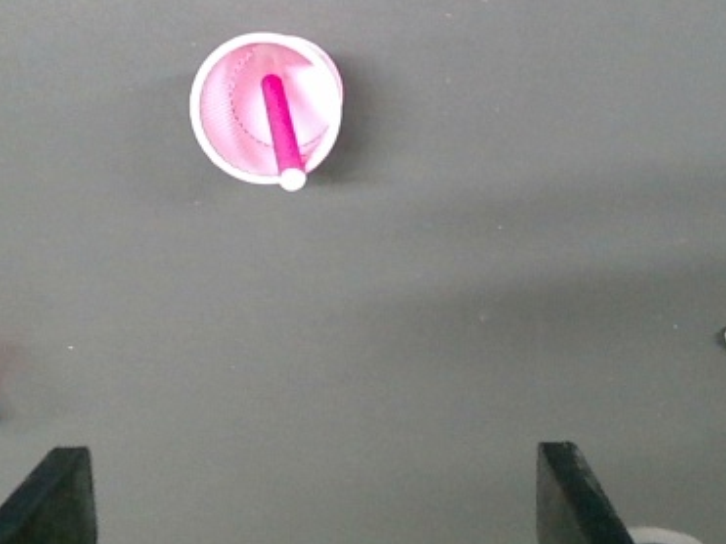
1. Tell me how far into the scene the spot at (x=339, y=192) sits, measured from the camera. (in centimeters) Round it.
56
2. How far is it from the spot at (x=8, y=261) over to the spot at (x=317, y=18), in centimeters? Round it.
30
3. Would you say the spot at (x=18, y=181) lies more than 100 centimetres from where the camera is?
No
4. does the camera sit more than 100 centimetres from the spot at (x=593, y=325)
No
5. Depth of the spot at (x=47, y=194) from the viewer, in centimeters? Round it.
56
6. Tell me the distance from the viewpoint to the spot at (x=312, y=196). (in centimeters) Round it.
56
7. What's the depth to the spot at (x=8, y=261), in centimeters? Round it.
58
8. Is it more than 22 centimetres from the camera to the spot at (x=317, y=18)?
Yes
